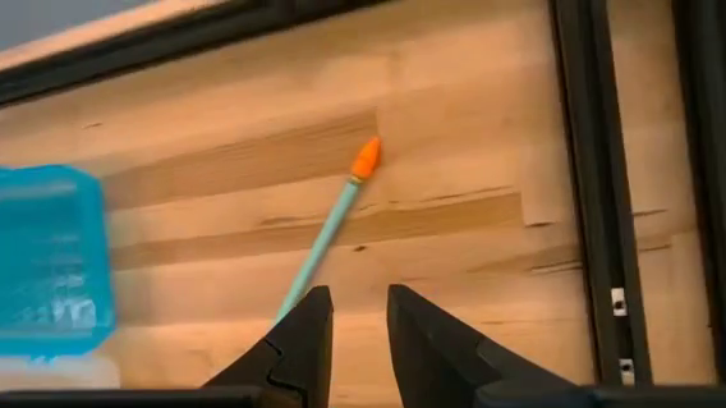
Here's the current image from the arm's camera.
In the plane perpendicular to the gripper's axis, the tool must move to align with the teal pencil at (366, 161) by 0.015 metres right and 0.006 metres up.
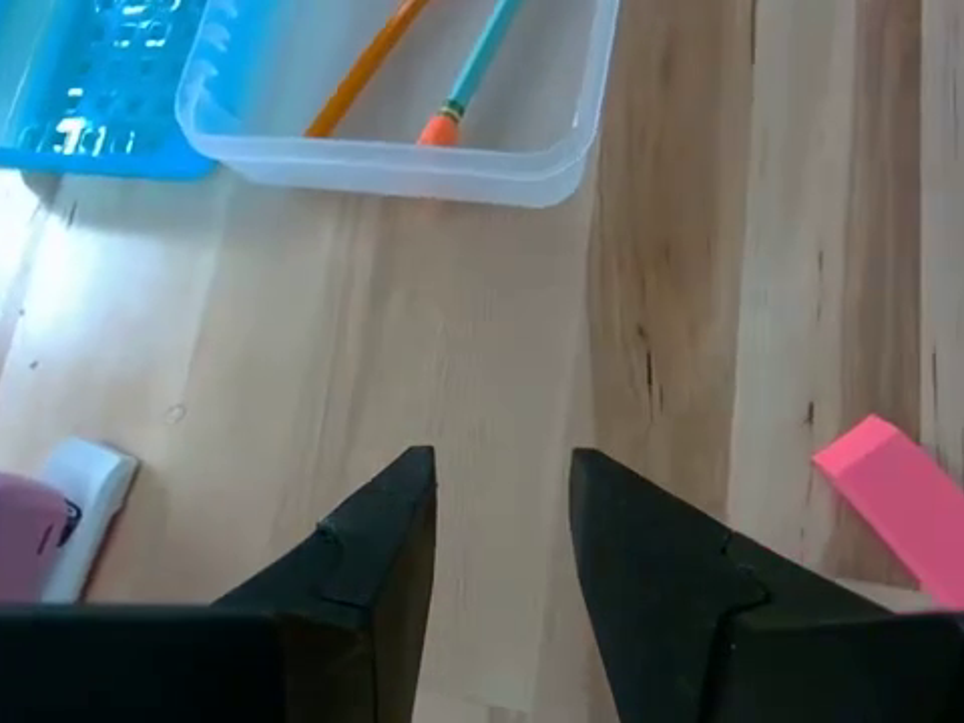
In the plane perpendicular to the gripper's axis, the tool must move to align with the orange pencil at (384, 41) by 0.035 metres left and 0.086 metres up.
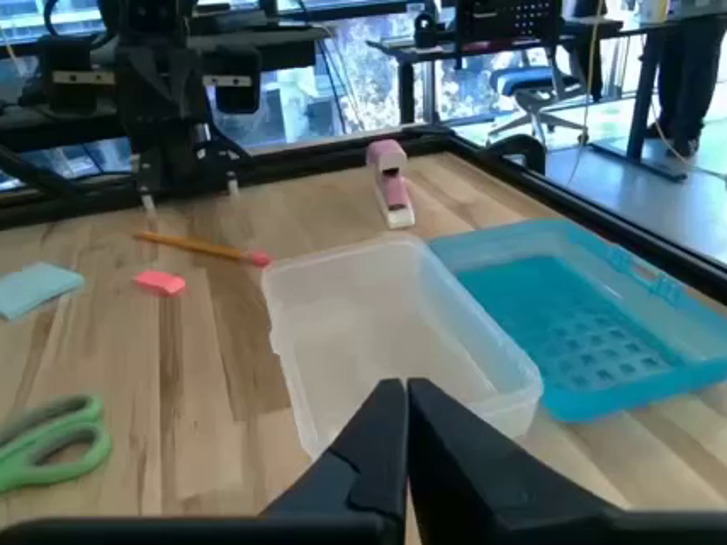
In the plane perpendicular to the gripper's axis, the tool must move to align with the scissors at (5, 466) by 0.209 metres left and 0.135 metres down.
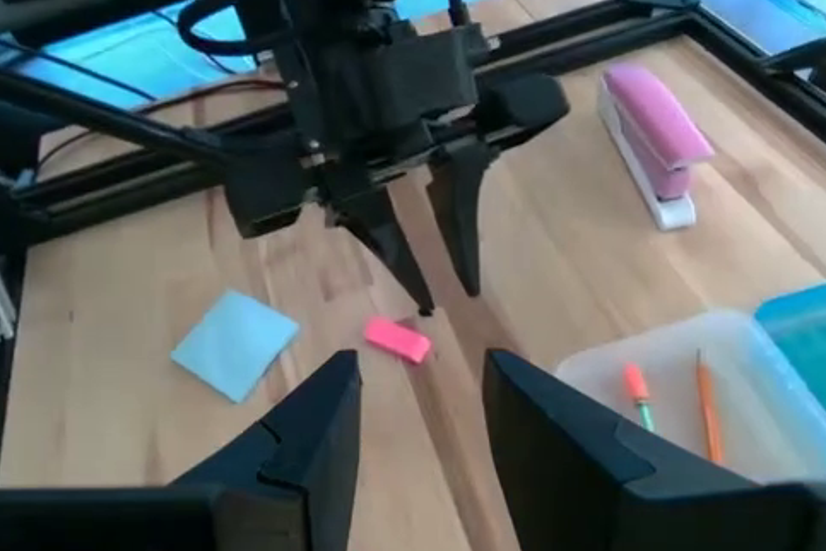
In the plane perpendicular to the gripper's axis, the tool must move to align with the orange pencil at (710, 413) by 0.203 metres right and 0.149 metres down.
